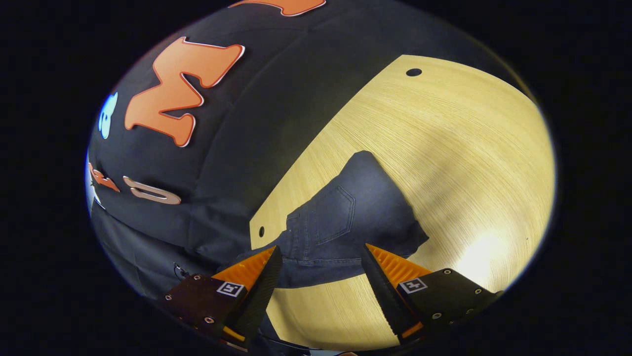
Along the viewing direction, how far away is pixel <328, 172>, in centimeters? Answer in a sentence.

In camera coordinates, pixel <328, 172> has a depth of 42.6 centimeters.

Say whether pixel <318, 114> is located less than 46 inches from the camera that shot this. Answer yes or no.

yes

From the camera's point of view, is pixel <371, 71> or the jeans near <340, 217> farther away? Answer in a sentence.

Of the jeans near <340, 217> and pixel <371, 71>, the one farther from the camera is pixel <371, 71>.

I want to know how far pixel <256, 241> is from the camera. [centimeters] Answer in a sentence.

Looking through the camera, pixel <256, 241> is about 60.9 centimeters away.

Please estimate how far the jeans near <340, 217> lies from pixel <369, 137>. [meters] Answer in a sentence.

The 3D distance between the jeans near <340, 217> and pixel <369, 137> comes to 0.230 meters.

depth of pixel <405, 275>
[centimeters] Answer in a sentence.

The distance between the lens and pixel <405, 275> is 7.7 centimeters.

